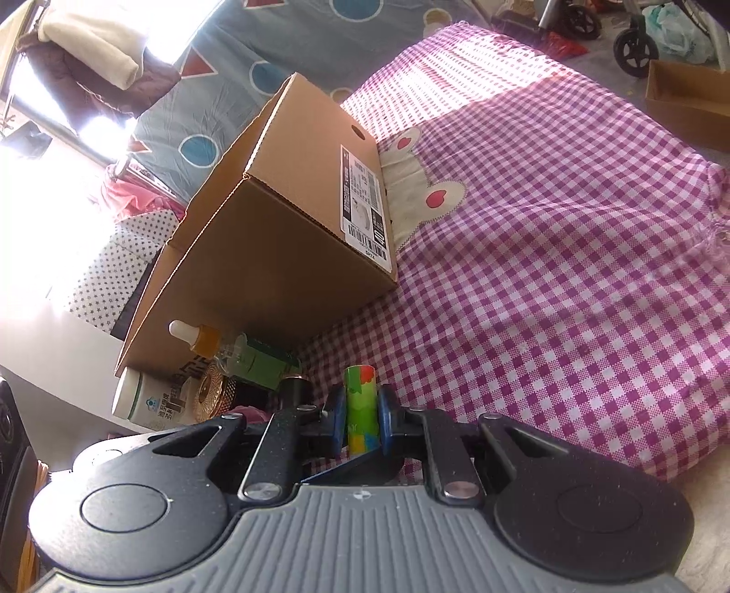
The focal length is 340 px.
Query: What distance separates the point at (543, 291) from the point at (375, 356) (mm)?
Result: 99mm.
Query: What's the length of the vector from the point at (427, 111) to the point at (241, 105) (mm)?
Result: 1425mm.
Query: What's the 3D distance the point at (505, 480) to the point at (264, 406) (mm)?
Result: 225mm.
